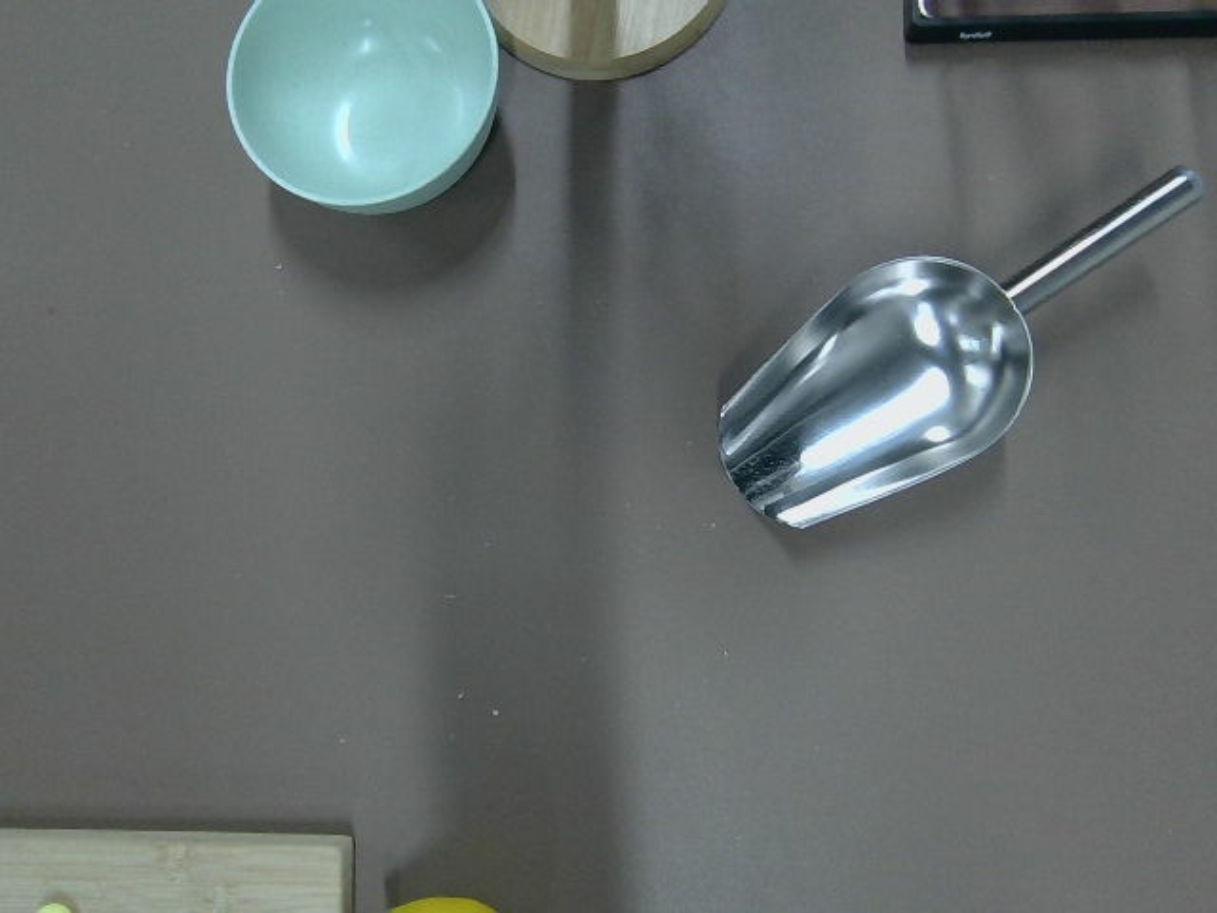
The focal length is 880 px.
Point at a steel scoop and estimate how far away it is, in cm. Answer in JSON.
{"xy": [883, 392], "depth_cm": 41.2}
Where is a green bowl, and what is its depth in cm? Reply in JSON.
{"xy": [360, 96], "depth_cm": 47.2}
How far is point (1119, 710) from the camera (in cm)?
41.3
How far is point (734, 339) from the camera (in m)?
0.449
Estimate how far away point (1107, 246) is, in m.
0.396
